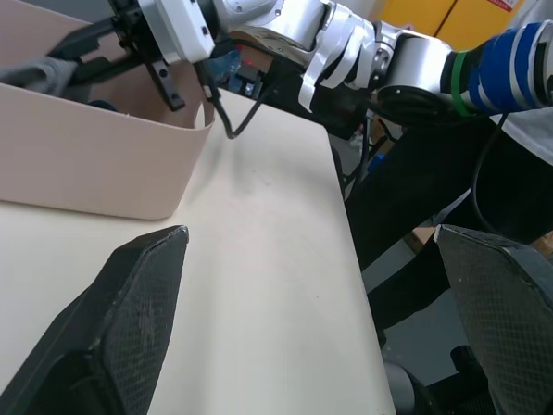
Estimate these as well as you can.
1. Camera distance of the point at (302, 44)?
33.4 cm
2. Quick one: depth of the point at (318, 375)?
25.1 cm
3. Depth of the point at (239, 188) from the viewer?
40.5 cm
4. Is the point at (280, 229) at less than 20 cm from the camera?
No
